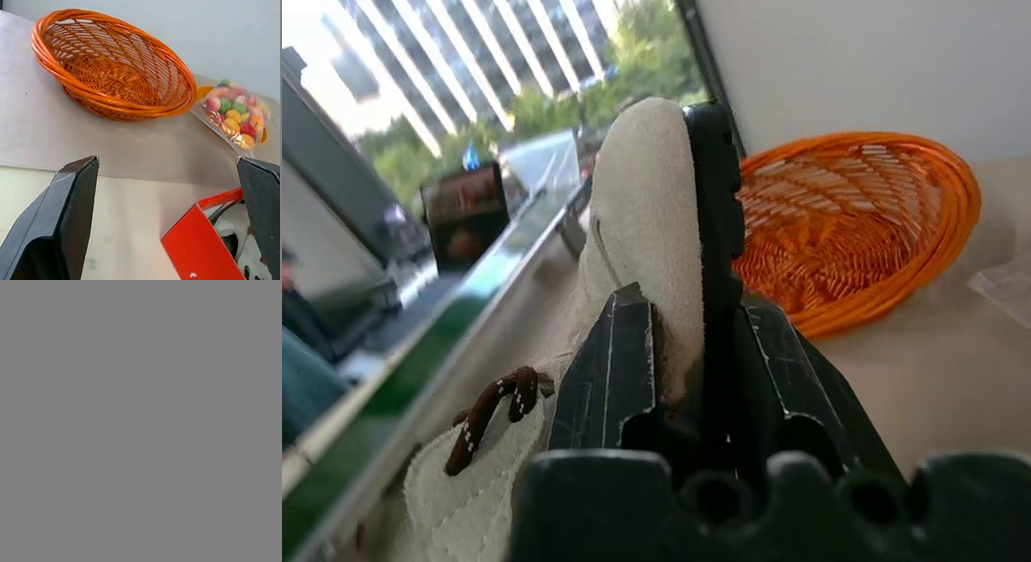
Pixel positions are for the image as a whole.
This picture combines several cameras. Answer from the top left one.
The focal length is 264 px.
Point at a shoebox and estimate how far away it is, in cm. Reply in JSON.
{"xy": [207, 259], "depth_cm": 22.4}
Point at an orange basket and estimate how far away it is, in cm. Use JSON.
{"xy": [113, 63], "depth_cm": 42.3}
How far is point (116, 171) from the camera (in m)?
0.30
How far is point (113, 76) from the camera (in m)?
0.41
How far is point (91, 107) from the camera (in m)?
0.34
